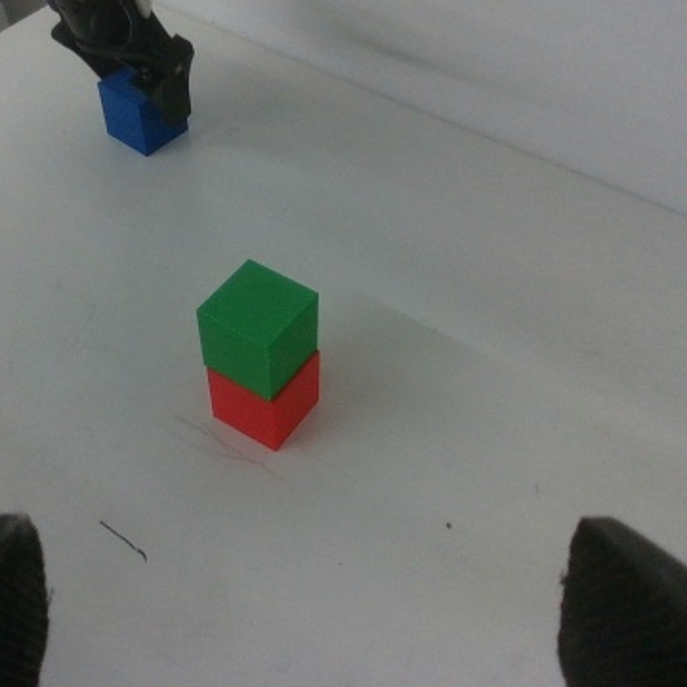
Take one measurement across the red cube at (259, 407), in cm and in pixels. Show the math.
Real size ≈ 7.0 cm
Edge pixels: (212, 415), (320, 397)
Size in the image = √((320 - 212)² + (415 - 397)²) = 109 px
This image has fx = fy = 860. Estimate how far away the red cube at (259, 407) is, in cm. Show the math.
Depth = focal length · real size / size in the image = 860 · 7.0 / 109 = 55.2 cm
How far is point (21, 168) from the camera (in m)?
0.735
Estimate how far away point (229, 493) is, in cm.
52.6
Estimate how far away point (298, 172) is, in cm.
72.7
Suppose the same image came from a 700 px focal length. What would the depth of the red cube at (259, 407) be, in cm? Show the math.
Depth = focal length · real size / size in the image = 700 · 7.0 / 109 = 45.0 cm
